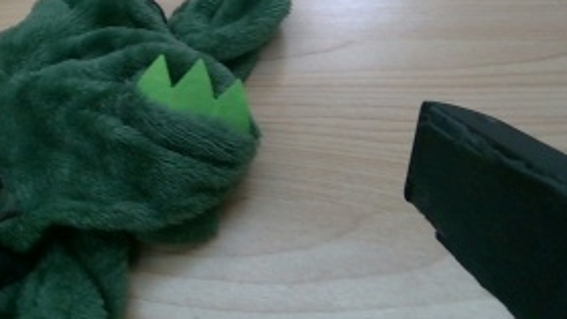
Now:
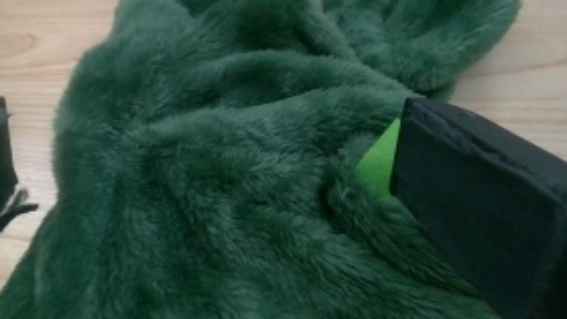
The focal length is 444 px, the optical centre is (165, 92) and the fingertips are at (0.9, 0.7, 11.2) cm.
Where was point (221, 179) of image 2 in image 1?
[60, 94]
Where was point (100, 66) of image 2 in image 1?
[5, 37]
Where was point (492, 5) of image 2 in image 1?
[268, 5]
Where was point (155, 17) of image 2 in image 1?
[46, 9]
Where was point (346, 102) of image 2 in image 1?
[141, 50]
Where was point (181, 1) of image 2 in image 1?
[66, 0]
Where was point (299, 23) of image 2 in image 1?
[128, 8]
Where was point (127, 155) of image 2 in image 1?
[10, 87]
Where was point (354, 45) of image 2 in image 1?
[183, 33]
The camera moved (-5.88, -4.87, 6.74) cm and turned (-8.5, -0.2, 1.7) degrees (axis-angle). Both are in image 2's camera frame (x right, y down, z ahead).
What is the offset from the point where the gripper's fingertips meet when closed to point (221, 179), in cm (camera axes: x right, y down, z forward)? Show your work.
Same point in image 1: (60, 94)
Lens distortion: small
Corrected for the turn = (60, 94) rotated by (8.5, 0.2, -1.7) degrees = (60, 31)
Disparity in x = 60 - 221 = -161 px
Pixels from centre = 60 - 165 = -105 px
Depth = (focal length * move right - pixels from centre * move ahead) / disparity = (444 * (-5.88) - (-105) * 6.74) / (-161) = (-2610.72 - (-707.7)) / (-161) = -1903.02 / (-161) = 11.8 cm
Right of the camera = (x - centre x) * depth / focal length = (221 - 165) * 11.8 / 444 = 1.5 cm
Down from the camera = (y - centre y) * depth / focal length = (179 - 92) * 11.8 / 444 = 2.3 cm
From the fingertips = (right, down, depth) - fingertips = (1.5, 2.3, 11.8) - (0.9, 0.7, 11.2) = (0.6, 1.6, 0.6) cm
Would closing now pinch that exact spot? maybe
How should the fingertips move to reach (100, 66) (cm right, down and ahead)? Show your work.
Same point in image 1: (5, 37)
Lens distortion: small
Corrected for the turn = (5, 37) rotated by (8.5, 0.2, -1.7) degrees = (-1, -27)
Disparity in x = -1 - 100 = -101 px
Pixels from centre = -1 - 165 = -166 px
Depth = (focal length * move right - pixels from centre * move ahead) / disparity = (444 * (-5.88) - (-166) * 6.74) / (-101) = (-2610.72 - (-1118.84)) / (-101) = -1491.88 / (-101) = 14.8 cm
Right of the camera = (x - centre x) * depth / focal length = (100 - 165) * 14.8 / 444 = -2.2 cm
Down from the camera = (y - centre y) * depth / focal length = (66 - 92) * 14.8 / 444 = -0.9 cm
From the fingertips = (right, down, depth) - fingertips = (-2.2, -0.9, 14.8) - (0.9, 0.7, 11.2) = (-3.1, -1.6, 3.6) cm
Would closing now pinch that exact spot? no
